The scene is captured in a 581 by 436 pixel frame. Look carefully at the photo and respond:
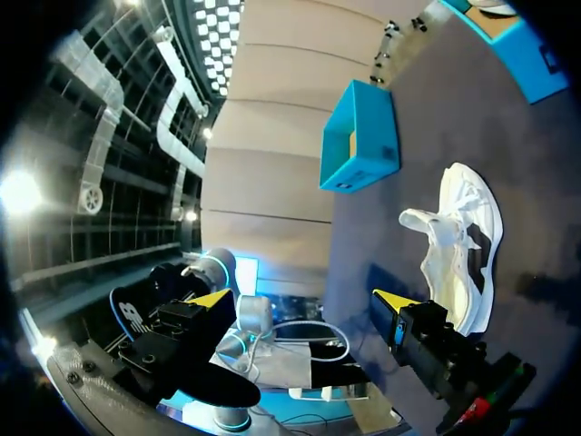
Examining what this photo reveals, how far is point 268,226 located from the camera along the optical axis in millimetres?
2006

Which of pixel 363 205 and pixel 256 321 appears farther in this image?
pixel 363 205

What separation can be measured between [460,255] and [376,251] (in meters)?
0.391

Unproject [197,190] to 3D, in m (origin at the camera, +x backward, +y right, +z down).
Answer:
(-5.914, -3.703, -1.166)

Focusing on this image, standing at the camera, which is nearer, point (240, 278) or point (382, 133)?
point (382, 133)

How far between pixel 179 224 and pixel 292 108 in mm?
5825

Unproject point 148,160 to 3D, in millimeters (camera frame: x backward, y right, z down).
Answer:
(-3731, -4210, -1722)

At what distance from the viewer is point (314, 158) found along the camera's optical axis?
6.267ft

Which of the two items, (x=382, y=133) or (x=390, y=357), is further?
(x=382, y=133)

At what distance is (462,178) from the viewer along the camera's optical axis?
21.3 cm

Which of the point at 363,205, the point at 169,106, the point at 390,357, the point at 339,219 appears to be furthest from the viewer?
the point at 169,106

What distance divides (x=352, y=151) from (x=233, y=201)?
4.822ft

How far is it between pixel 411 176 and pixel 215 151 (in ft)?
6.270

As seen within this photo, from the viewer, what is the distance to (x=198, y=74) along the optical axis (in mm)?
3970

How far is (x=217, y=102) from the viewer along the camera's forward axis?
16.356ft

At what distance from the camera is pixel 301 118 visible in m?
2.021

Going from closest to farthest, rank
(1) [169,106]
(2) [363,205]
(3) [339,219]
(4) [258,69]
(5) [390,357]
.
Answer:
1. (5) [390,357]
2. (2) [363,205]
3. (3) [339,219]
4. (4) [258,69]
5. (1) [169,106]

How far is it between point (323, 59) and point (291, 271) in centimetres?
262.1

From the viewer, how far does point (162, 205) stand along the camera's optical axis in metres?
4.827

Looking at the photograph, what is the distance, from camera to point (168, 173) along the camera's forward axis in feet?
15.509

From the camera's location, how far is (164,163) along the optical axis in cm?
445.0

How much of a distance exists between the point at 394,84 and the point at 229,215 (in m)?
1.879

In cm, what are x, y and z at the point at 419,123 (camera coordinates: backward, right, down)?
(-37.2, 29.8, -25.6)
